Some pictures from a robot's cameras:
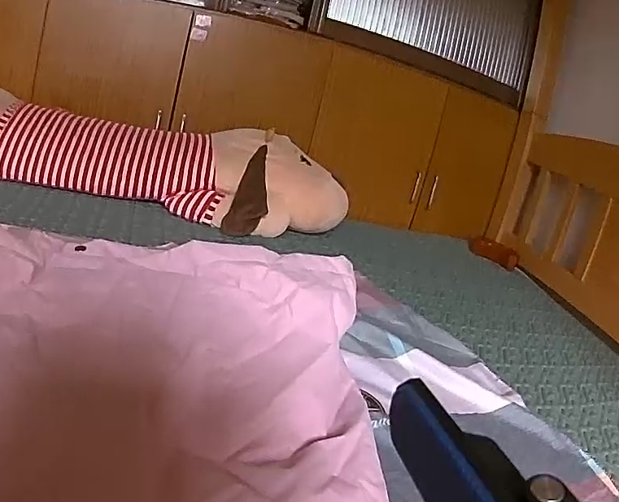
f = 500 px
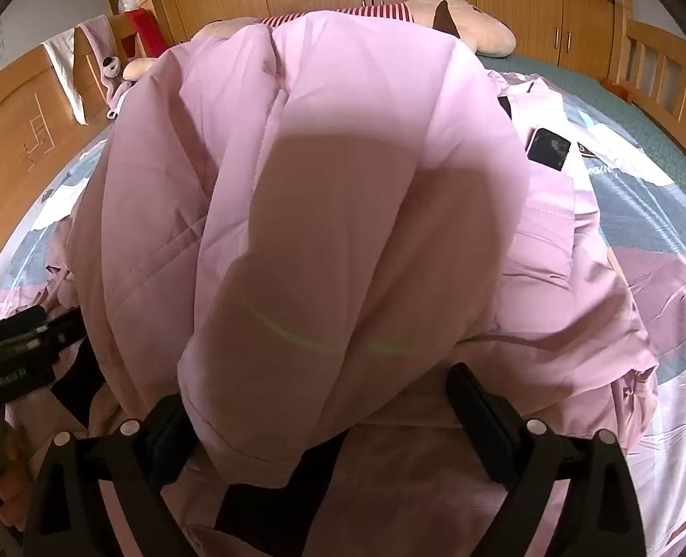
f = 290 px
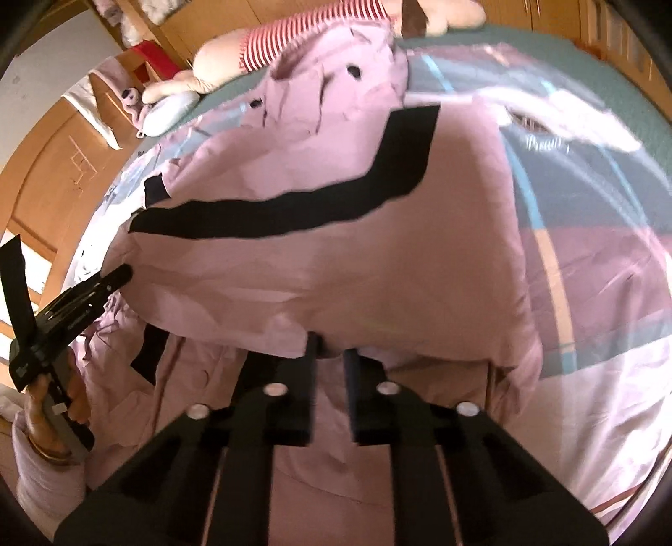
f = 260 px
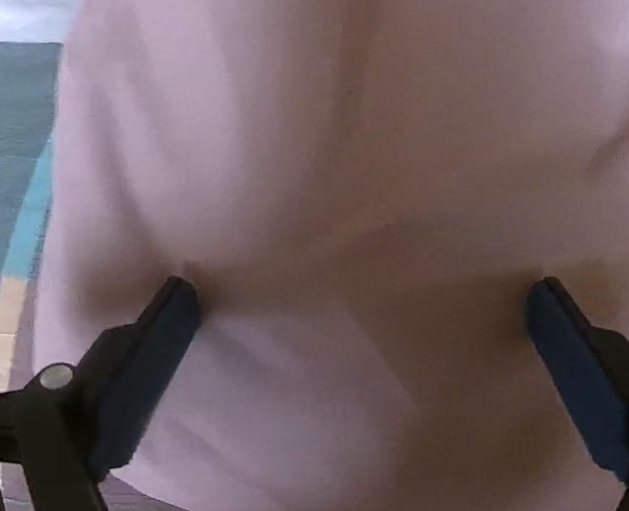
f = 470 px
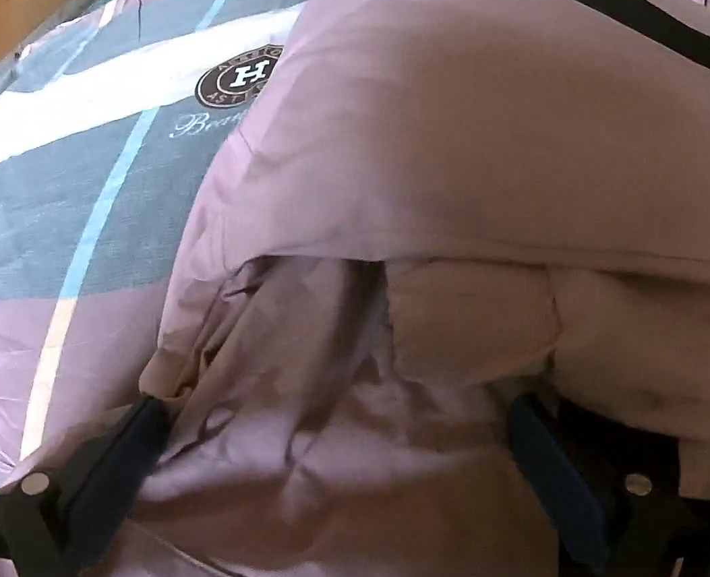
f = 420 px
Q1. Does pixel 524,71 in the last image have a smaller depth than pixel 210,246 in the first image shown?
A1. Yep.

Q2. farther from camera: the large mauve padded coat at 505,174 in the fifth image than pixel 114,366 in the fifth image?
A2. Nope.

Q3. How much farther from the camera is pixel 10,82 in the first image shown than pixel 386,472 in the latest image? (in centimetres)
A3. 97.1 cm.

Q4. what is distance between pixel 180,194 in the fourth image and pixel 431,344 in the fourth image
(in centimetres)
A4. 7.5 cm.

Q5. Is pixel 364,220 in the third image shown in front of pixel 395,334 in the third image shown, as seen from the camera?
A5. Nope.

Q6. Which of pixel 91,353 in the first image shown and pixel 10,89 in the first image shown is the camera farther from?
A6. Pixel 10,89 in the first image shown.

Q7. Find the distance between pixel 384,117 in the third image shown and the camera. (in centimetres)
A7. 19.8 cm.

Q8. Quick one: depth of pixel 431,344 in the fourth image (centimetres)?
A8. 11.8 cm.

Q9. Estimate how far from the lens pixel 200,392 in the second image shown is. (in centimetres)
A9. 6.7 cm.

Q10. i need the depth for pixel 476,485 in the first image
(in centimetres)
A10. 7.9 cm.

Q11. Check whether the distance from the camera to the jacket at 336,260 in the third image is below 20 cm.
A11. Yep.

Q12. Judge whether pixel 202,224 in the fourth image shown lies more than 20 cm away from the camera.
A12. Nope.

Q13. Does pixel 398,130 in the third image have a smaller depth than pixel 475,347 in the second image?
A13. Nope.

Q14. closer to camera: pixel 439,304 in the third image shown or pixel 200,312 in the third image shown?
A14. Pixel 439,304 in the third image shown.

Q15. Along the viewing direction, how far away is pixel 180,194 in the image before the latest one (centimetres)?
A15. 12.0 cm.

